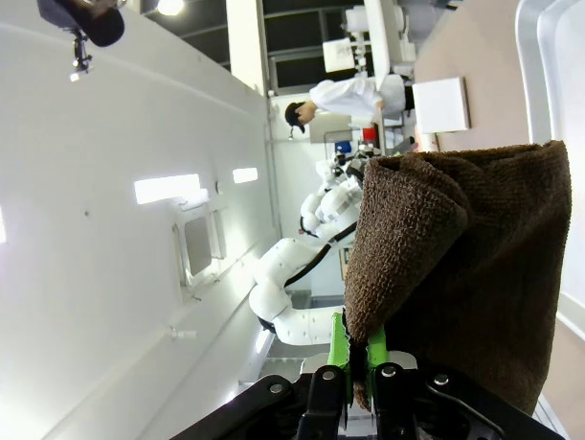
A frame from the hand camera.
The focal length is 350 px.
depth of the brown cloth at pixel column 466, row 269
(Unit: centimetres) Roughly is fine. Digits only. 12
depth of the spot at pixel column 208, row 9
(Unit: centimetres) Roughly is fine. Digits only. 552
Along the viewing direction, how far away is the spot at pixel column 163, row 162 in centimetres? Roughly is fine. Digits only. 281
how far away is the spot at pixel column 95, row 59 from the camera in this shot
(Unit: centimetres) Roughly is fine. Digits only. 193
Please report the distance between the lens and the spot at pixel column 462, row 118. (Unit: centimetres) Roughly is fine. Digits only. 60
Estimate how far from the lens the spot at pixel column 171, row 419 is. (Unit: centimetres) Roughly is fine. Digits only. 242
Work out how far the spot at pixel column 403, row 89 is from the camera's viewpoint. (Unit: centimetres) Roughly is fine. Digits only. 230
